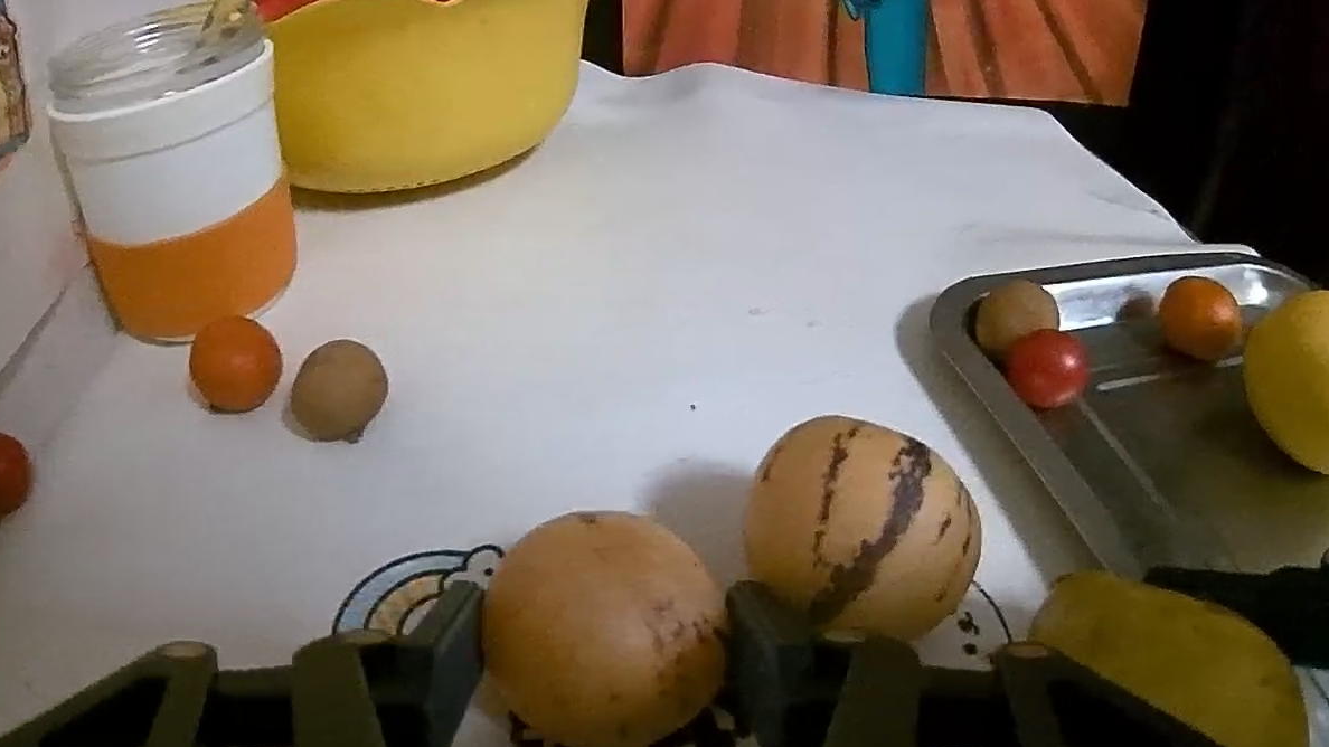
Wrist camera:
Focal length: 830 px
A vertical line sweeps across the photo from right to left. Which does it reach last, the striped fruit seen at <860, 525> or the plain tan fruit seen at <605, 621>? The plain tan fruit
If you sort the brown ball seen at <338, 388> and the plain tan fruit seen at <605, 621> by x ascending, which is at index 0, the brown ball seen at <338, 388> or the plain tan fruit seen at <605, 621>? The brown ball
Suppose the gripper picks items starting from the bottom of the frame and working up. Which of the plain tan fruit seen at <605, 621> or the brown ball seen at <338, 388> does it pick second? The brown ball
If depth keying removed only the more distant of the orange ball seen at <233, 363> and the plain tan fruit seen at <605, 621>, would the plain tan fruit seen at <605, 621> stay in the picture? Yes
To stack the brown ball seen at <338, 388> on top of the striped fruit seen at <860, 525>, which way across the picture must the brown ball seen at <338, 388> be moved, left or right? Right
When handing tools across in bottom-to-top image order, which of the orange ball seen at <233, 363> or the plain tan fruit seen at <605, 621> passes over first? The plain tan fruit
